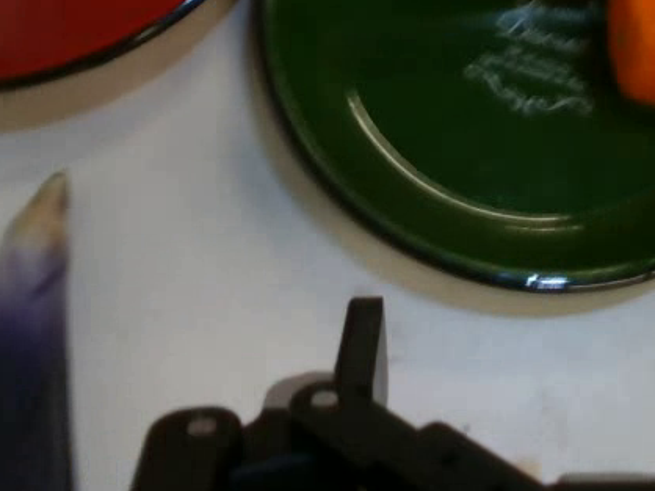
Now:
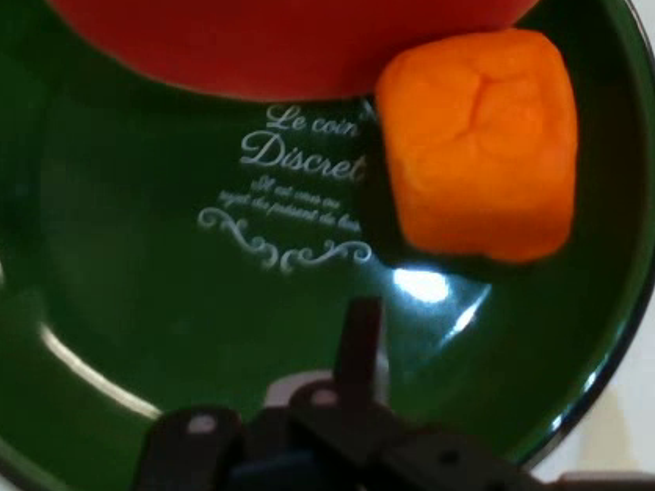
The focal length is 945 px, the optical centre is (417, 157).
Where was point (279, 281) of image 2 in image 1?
[522, 120]
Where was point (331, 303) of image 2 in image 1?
[560, 138]
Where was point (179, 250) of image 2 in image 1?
[451, 89]
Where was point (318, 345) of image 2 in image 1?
[550, 166]
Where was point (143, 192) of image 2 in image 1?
[427, 46]
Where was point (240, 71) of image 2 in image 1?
out of view
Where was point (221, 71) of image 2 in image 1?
out of view
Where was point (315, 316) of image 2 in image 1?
[548, 145]
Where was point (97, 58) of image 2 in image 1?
out of view
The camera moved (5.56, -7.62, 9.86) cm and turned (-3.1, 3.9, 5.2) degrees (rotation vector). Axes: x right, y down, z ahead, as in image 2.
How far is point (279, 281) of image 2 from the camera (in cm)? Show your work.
Match in image 1: (522, 120)
Lens distortion: small
With the camera's turn undone = (522, 120) rotated by (3.1, -3.9, -5.2) degrees = (452, 63)
Disparity in y = 63 - 281 = -218 px
Pixels from centre = 63 - 157 = -94 px
Depth = (focal length * move down - pixels from centre * move ahead) / disparity = (945 * (-7.62) - (-94) * 9.86) / (-218) = (-7200.9 - (-926.84)) / (-218) = -6274.06 / (-218) = 28.8 cm
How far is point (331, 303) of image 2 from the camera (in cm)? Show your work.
Match in image 1: (560, 138)
Lens distortion: small
With the camera's turn undone = (560, 138) rotated by (3.1, -3.9, -5.2) degrees = (491, 77)
Disparity in y = 77 - 303 = -226 px
Pixels from centre = 77 - 157 = -80 px
Depth = (focal length * move down - pixels from centre * move ahead) / disparity = (945 * (-7.62) - (-80) * 9.86) / (-226) = (-7200.9 - (-788.8)) / (-226) = -6412.1 / (-226) = 28.4 cm
